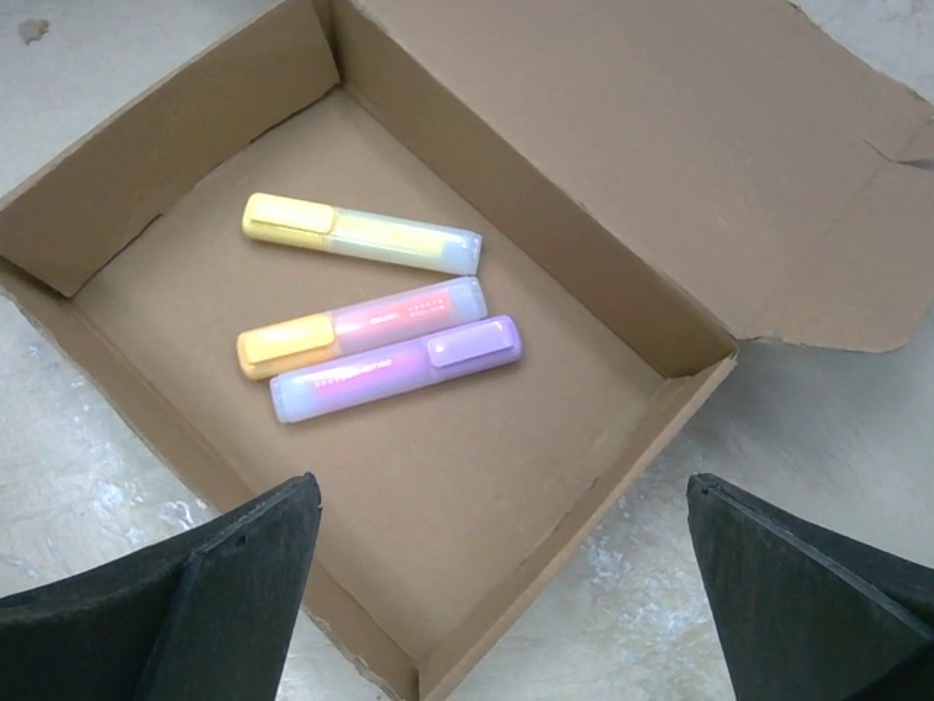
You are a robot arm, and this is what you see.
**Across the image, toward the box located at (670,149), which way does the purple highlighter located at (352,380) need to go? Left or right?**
right

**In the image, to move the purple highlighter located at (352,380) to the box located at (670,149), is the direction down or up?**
up

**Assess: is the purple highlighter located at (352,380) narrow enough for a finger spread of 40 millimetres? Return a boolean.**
True

